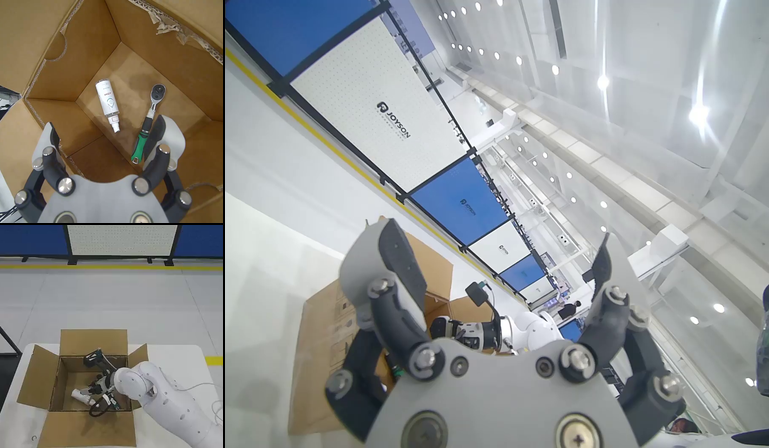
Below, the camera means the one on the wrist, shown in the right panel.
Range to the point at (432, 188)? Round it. 268 cm, roughly.
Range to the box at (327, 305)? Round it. 36 cm, roughly.
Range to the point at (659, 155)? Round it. 484 cm, roughly.
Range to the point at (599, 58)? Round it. 459 cm, roughly.
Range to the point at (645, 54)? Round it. 374 cm, roughly.
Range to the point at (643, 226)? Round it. 542 cm, roughly.
